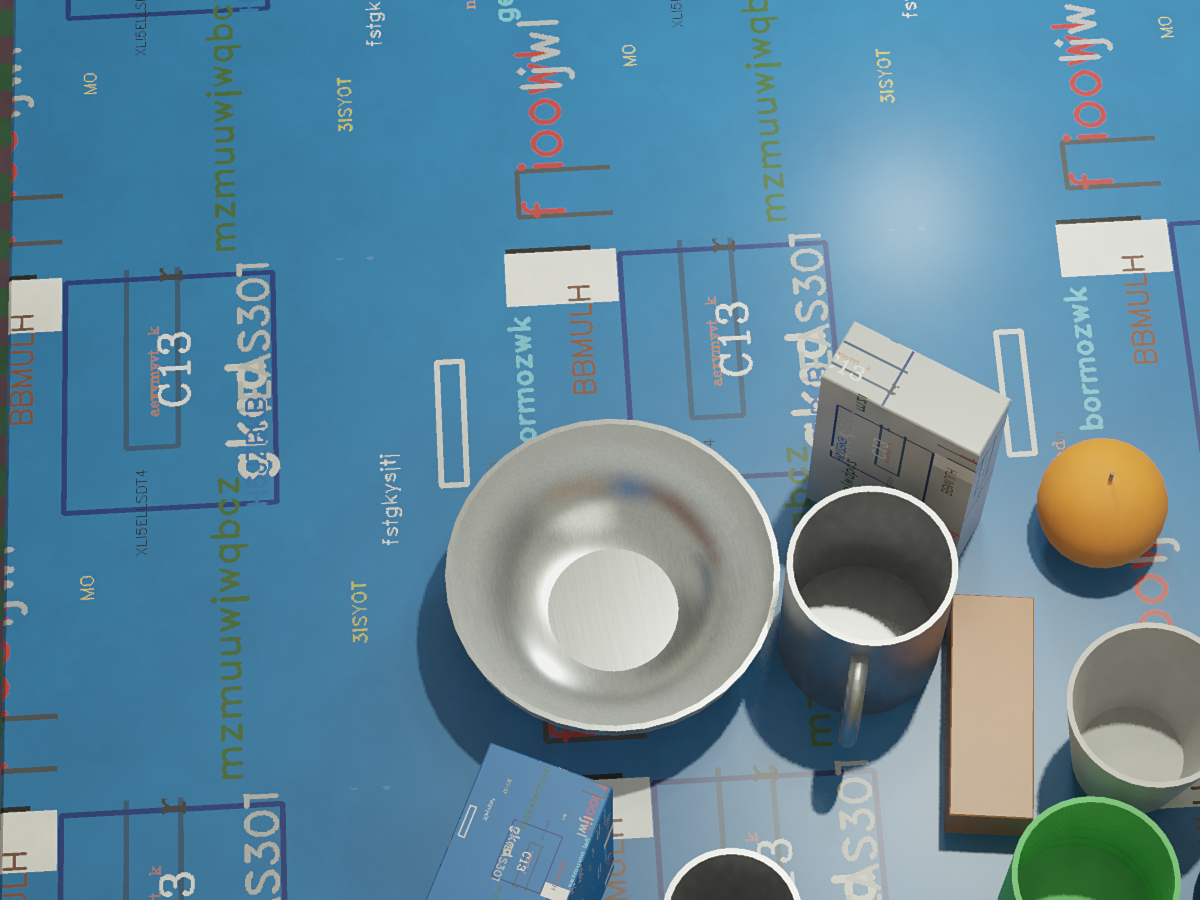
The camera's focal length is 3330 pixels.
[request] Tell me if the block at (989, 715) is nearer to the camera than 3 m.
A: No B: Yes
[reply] B
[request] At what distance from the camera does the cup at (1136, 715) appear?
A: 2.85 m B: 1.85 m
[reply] B
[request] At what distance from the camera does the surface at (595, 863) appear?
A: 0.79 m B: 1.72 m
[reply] B
